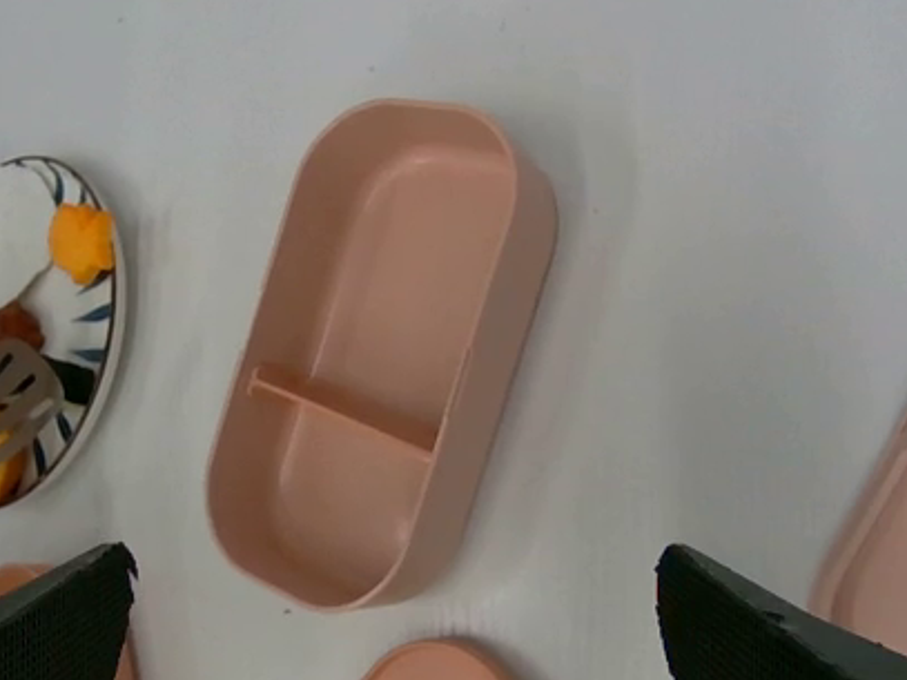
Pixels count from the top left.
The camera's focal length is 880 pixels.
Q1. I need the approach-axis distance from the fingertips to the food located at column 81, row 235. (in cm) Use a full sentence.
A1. The remaining forward travel before the fingers are even with the food located at column 81, row 235 is 28.2 cm.

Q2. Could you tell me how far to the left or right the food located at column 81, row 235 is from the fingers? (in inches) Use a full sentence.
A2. The left-right offset of the food located at column 81, row 235 with respect to the end effector is 6.4 in to the left.

